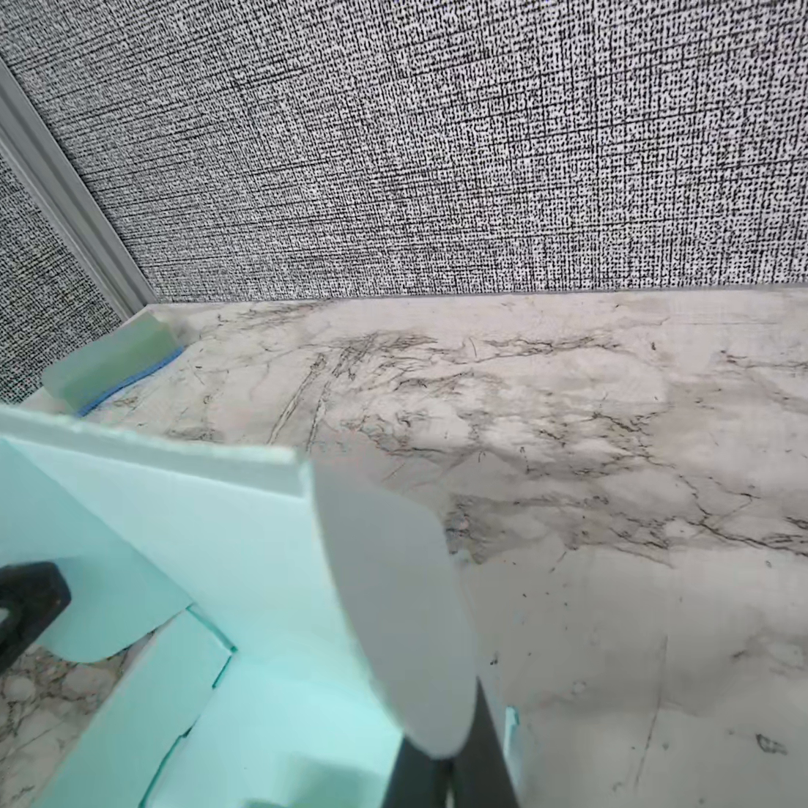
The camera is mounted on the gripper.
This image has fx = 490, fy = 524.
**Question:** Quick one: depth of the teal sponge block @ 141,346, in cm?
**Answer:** 46.9 centimeters, roughly.

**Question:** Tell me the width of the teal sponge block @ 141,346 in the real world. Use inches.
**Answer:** 2.1 inches

